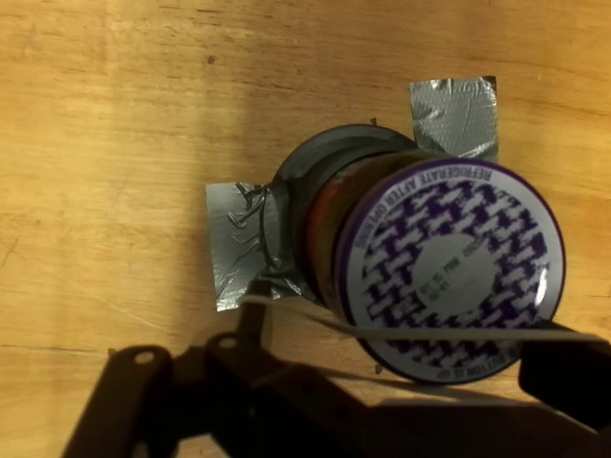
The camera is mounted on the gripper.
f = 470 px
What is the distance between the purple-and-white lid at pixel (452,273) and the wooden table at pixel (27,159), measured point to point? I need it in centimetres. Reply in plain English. Straight line: 22.5 centimetres.
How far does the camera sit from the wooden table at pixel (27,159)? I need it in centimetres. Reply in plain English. Close to 24.5 centimetres.
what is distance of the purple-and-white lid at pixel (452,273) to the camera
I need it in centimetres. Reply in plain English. Around 12.9 centimetres.
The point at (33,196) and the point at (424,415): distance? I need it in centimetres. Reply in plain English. Best guess: 23.4 centimetres.
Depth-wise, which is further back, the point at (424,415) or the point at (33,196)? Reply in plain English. That's the point at (33,196).
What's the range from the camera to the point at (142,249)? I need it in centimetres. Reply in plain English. The camera is 25.6 centimetres from the point at (142,249).
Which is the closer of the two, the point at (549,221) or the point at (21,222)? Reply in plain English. It looks like the point at (549,221) is nearer.
